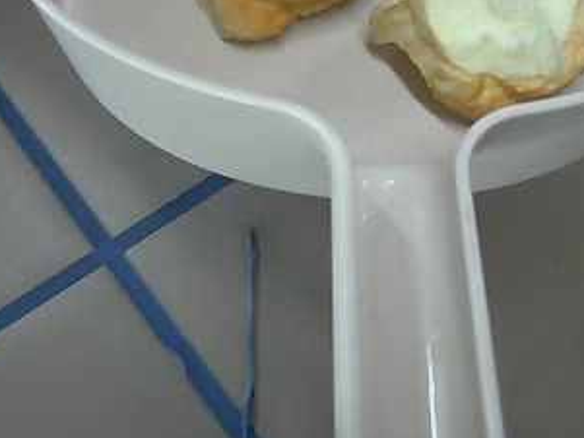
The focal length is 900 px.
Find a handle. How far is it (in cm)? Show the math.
Pixel: (418, 413)
Edges: (337, 426), (499, 414)
Span in the image = √((499 − 337)² + (426 − 414)²) = 162 px
True span ≈ 2.6 cm
Depth = focal length × true span / span in the image = 900 × 2.6 / 162 = 14.4 cm
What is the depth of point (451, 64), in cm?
21.1
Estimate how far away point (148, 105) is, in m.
0.197
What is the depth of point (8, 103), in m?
0.470
